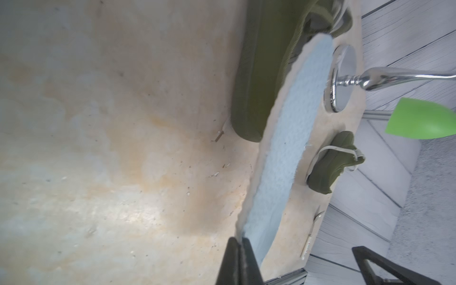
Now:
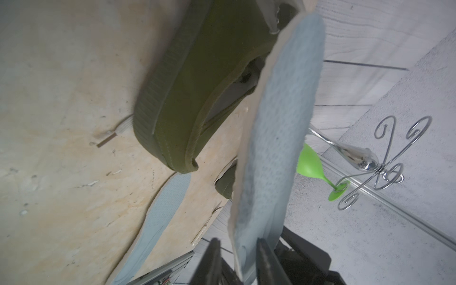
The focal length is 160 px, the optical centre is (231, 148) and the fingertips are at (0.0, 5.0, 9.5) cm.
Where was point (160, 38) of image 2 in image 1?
[235, 52]
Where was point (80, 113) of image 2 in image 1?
[203, 120]
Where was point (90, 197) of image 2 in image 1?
[216, 186]
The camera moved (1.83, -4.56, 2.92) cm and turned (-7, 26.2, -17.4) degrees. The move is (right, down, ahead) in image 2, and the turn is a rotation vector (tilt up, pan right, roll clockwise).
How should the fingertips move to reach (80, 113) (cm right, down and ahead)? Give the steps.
Match in image 1: (203, 120)
Lens distortion: small
Without the rotation = (203, 120) rotated by (7, -26.2, 17.4) degrees = (130, 69)
Parallax in x = 130 − 80 = 50 px
Pixels from centre = 130 − 231 = -101 px
Depth = (focal length × move right − pixels from centre × move ahead) ÷ parallax = (160 × 1.83 − (-101) × 2.92) ÷ 50 = (292.8 − (-294.92)) ÷ 50 = 587.72 ÷ 50 = 11.8 cm
Right of the camera ≈ -11.3 cm
Down from the camera ≈ -2.4 cm
Offset = (right, down, depth) − fingertips = (-11.3, -2.4, 11.8) − (0.0, 5.0, 9.5) = (-11.3, -7.4, 2.3) cm
Between the fingers? no
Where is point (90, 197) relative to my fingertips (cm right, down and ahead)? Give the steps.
Match in image 1: (216, 186)
Lens distortion: small
Without the rotation = (216, 186) rotated by (7, -26.2, 17.4) degrees = (125, 151)
Parallax in y = 151 − 197 = -46 px
Pixels from centre = 151 − 148 = 3 px
Depth = (focal length × move down − pixels from centre × move ahead) ÷ parallax = (160 × (-4.56) − 3 × 2.92) ÷ (-46) = (-729.6 − 8.76) ÷ (-46) = -738.36 ÷ (-46) = 16.1 cm
Right of the camera ≈ -14.4 cm
Down from the camera ≈ 4.6 cm
Offset = (right, down, depth) − fingertips = (-14.4, 4.6, 16.1) − (0.0, 5.0, 9.5) = (-14.4, -0.4, 6.6) cm
Between the fingers? no
